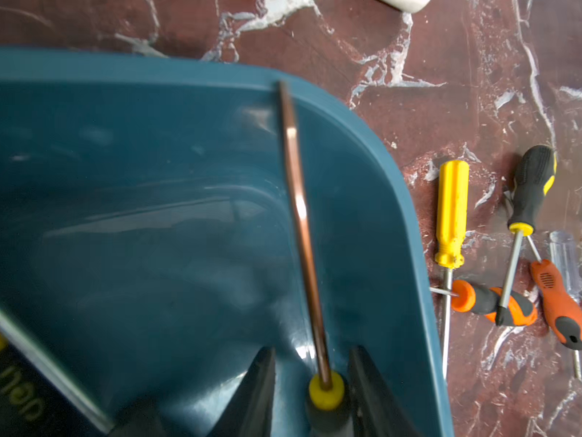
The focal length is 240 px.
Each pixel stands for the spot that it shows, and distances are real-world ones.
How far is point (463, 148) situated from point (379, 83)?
0.291 feet

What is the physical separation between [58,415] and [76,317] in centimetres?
2.9

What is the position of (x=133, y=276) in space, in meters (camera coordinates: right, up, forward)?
(-0.063, -0.022, 0.104)

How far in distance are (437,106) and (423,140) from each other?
0.097 ft

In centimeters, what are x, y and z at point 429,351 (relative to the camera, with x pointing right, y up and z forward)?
(4.6, -4.1, 7.8)

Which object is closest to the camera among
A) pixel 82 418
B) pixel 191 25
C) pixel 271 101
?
pixel 271 101

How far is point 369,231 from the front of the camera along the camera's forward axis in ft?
0.306

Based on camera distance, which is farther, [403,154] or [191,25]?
[403,154]

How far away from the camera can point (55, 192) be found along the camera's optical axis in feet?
0.306

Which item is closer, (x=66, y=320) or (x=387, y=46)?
(x=66, y=320)

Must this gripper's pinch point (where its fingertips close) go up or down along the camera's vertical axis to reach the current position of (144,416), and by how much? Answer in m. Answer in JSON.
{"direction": "down", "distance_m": 0.018}

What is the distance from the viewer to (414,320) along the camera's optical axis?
8.1 cm

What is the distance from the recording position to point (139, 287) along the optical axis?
0.105m

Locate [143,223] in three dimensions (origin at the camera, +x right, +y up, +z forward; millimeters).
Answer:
(-60, -2, 106)

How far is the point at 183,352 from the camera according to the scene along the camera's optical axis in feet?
0.357

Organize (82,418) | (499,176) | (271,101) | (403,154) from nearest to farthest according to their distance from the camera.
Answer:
1. (271,101)
2. (82,418)
3. (403,154)
4. (499,176)

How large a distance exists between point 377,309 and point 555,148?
0.292 metres

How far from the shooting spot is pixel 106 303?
10.1 centimetres

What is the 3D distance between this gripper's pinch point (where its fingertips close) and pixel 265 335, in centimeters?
3.3

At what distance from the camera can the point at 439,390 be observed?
0.077m

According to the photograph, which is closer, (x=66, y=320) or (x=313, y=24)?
(x=66, y=320)

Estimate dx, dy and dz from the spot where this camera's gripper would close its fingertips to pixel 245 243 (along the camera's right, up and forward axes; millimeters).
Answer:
(-29, 39, 24)

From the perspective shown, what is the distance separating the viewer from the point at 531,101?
21.7 cm

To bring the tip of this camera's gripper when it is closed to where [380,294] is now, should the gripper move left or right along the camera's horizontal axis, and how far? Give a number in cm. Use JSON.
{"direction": "right", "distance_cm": 2.8}

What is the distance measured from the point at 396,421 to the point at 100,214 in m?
0.118

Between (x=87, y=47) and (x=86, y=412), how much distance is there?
0.130 meters

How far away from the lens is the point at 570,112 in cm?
24.4
